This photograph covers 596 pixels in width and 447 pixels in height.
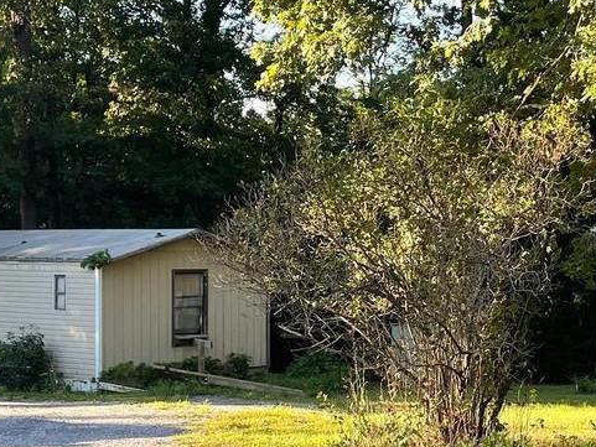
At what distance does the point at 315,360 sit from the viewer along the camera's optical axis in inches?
951

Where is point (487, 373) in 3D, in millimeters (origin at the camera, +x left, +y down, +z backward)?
(-1552, 1229, -9823)

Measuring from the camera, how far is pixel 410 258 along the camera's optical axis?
31.8 feet

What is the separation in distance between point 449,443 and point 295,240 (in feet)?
6.98

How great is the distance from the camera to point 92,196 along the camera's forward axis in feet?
111

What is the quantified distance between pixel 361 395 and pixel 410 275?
1298 mm

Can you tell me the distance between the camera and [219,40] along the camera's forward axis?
33.5 meters

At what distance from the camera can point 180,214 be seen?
34089 millimetres

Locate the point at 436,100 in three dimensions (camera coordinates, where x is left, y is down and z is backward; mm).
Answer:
(-1559, -1375, -13553)

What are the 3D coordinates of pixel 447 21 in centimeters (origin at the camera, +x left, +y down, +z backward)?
(-210, -282, -1691)

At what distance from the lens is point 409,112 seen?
43.2 ft

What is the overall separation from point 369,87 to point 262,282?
17.9ft

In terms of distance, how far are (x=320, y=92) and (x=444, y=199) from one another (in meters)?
22.9

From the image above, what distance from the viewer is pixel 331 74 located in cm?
1464

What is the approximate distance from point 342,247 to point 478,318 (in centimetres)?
124

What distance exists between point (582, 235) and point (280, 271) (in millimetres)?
4000

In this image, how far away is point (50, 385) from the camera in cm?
2218

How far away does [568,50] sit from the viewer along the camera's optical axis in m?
12.8
